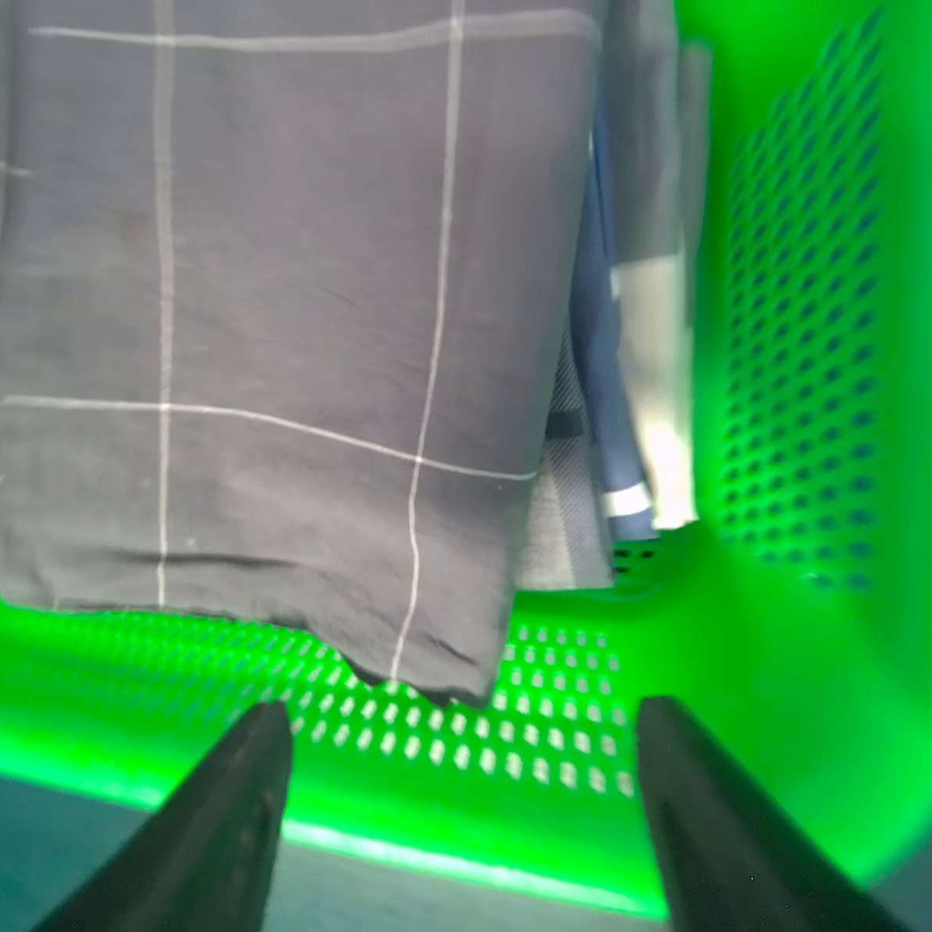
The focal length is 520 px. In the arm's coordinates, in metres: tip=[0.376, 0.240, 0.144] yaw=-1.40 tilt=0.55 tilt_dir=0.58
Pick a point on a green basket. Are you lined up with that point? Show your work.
Green basket: pixel (815, 616)
Where the gripper would land: (491, 655)
Gap right in the image: about 0.082 m
Gap up in the image: about 0.014 m
Image right, in the arm's axes = (cos(yaw), sin(yaw)) = (cos(-1.40), sin(-1.40)) = (0.170, -0.985)
Image up, in the arm's axes = (-sin(yaw), cos(yaw)) = (0.985, 0.170)
Move = gap right * image right + gap up * image up = 0.082 * (0.170, -0.985) + 0.014 * (0.985, 0.170) = (0.028, -0.078) m
Goal = tip + move = (0.376, 0.240) + (0.028, -0.078) = (0.404, 0.162) m
Distance to move = sqrt(0.028^2 + (-0.078)^2) = 0.083 m
Lined up (within 0.02 m)? 0.083 >= 0.02, so no
